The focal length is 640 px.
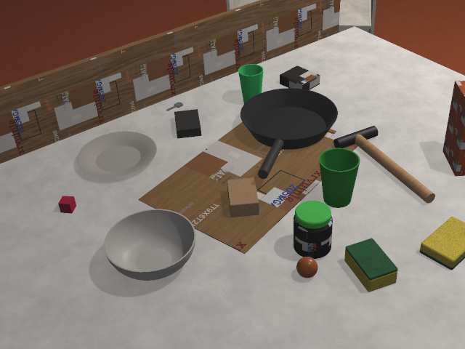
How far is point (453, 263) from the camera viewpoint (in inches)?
46.89

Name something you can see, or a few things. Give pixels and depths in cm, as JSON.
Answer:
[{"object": "bowl", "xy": [150, 243], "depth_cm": 129.6}, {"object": "sponge", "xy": [370, 265], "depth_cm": 117.2}]

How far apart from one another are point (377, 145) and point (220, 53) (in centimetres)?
60.6

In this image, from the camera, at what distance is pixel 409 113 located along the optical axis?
1639mm

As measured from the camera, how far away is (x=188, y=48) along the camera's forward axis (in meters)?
1.832

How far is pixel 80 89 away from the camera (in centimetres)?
169.0

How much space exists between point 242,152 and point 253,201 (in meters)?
0.232

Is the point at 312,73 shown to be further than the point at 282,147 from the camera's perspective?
Yes

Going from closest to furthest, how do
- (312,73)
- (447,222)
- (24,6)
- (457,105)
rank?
(447,222) < (457,105) < (312,73) < (24,6)

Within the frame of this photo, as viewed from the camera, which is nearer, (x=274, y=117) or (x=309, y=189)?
(x=309, y=189)

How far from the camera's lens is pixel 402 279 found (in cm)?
119.0

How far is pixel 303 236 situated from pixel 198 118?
54.2 centimetres

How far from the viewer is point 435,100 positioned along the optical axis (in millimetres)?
1683

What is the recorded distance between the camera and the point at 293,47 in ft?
6.806

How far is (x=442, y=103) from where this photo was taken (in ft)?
5.478

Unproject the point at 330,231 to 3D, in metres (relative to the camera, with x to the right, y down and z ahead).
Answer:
(0.187, 0.108, 1.221)

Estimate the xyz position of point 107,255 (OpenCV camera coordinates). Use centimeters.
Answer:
(-23.2, 15.1, 119.5)
